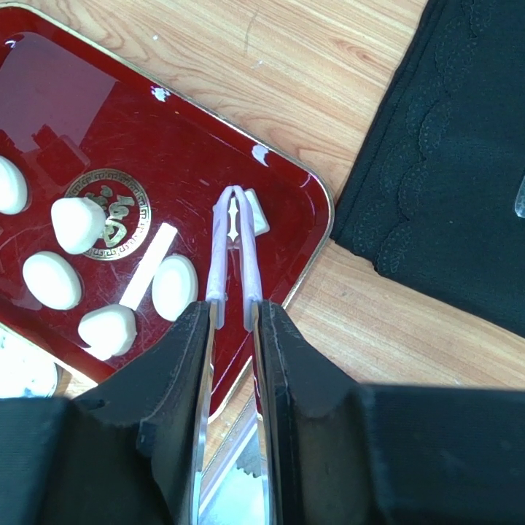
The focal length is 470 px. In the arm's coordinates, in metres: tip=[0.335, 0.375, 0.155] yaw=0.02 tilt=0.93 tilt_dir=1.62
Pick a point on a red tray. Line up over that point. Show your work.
Red tray: at (45, 103)
Going straight down, the gripper lands at: (242, 300)
Error right in the picture ≈ -0.120 m
Error up in the picture ≈ 0.120 m
Picture right, in the arm's axes = (cos(yaw), sin(yaw)) = (cos(0.02), sin(0.02)) = (1.000, 0.020)
Picture up, in the arm's axes = (-sin(yaw), cos(yaw)) = (-0.020, 1.000)
Move = error right × picture right + error up × picture up = -0.120 × (1.000, 0.020) + 0.120 × (-0.020, 1.000) = (-0.122, 0.118) m
Goal = tip + move = (0.335, 0.375) + (-0.122, 0.118) = (0.213, 0.493) m
Distance to move = √((-0.122)² + 0.118²) = 0.170 m
Lined up before moving (within 0.02 m)? 0.170 ≥ 0.02, so no
